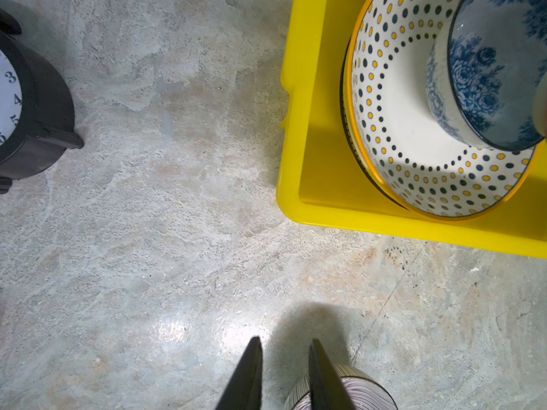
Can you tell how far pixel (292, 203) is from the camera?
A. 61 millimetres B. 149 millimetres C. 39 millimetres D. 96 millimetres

B

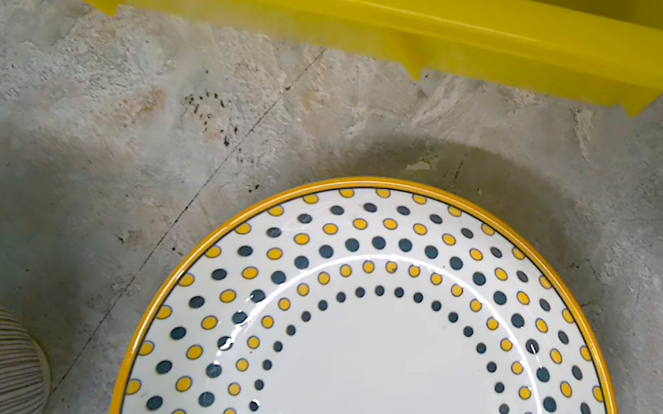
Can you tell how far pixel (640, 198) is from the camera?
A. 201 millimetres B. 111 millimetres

A

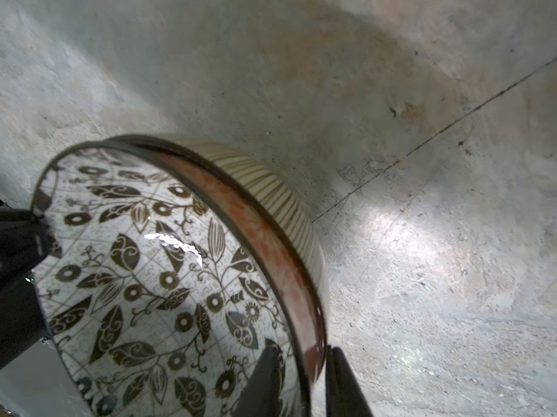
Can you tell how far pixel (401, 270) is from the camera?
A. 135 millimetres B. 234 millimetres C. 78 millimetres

A

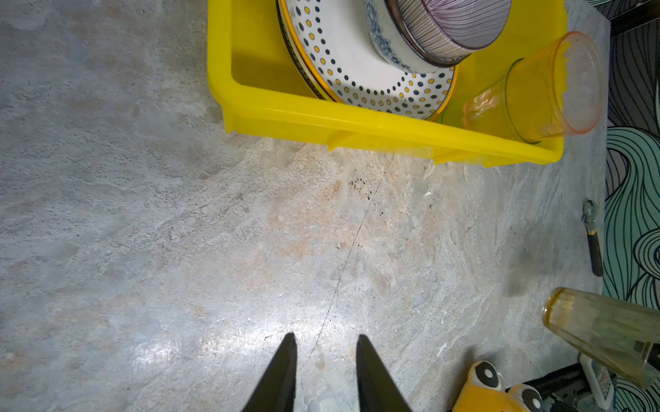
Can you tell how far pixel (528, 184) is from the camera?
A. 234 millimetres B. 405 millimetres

B

